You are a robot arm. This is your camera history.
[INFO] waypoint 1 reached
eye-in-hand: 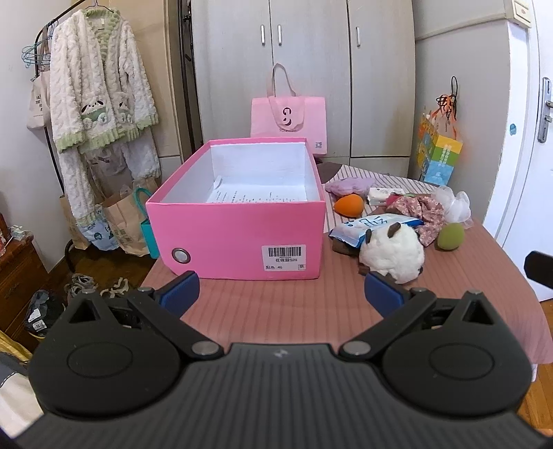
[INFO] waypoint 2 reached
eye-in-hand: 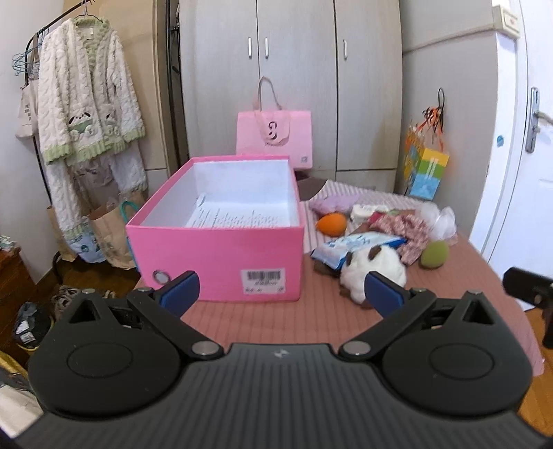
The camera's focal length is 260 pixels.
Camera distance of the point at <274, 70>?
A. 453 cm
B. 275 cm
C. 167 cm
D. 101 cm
D.
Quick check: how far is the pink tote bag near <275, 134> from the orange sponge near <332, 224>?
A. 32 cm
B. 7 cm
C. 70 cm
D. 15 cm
C.
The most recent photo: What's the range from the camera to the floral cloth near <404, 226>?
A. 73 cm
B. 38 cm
B.
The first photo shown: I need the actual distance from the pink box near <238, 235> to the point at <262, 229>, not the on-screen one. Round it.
3 cm
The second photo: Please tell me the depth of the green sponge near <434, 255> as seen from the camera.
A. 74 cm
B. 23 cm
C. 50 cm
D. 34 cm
D.
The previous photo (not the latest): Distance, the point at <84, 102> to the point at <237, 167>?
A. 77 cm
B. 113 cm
A.
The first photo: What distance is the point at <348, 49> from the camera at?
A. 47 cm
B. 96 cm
B.
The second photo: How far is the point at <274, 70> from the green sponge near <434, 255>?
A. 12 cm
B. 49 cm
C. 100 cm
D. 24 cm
C.
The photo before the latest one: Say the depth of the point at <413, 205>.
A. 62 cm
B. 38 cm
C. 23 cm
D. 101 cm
B.
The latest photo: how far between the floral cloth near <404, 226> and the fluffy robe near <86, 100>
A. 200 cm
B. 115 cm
B.
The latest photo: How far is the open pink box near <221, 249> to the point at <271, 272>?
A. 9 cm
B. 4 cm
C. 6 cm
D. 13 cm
C.
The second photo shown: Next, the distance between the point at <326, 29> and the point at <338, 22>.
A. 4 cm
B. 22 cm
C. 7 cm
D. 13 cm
C.
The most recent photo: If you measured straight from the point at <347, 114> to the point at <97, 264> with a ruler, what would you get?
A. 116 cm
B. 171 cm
B.
